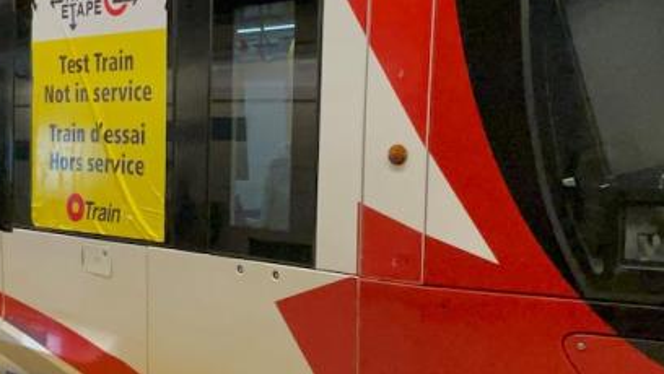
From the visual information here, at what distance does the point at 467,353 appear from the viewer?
2329mm

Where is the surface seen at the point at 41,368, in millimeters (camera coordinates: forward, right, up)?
(3776, -1533, -956)

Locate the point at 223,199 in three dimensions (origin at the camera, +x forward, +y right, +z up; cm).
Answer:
(293, -44, -5)

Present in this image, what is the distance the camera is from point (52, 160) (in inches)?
141

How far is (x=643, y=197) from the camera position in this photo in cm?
210

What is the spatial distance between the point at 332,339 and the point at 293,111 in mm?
846

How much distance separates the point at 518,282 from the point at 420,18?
90cm

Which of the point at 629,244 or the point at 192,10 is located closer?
the point at 629,244

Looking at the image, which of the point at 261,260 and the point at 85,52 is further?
the point at 85,52

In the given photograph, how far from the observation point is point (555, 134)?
219cm

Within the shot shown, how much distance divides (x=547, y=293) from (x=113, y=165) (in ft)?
6.70

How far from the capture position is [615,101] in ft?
7.11

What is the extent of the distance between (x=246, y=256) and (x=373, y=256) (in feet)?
1.96

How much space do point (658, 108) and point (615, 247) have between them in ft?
1.39

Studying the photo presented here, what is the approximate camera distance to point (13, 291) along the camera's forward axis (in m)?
3.82

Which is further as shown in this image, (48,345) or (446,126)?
(48,345)

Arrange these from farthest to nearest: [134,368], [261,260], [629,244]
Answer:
[134,368] → [261,260] → [629,244]

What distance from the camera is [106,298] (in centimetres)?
336

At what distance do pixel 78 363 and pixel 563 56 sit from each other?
8.80 ft

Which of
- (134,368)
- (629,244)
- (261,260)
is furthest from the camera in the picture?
(134,368)

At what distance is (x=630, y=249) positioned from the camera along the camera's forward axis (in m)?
2.14

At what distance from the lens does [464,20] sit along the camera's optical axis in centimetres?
230

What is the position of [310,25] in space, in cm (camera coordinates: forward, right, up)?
(266, -8, 59)
